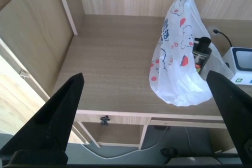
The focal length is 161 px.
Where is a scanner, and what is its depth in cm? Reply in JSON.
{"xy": [246, 65], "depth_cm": 50.0}
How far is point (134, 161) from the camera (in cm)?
103.9
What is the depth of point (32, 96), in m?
0.504
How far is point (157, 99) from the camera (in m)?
0.492
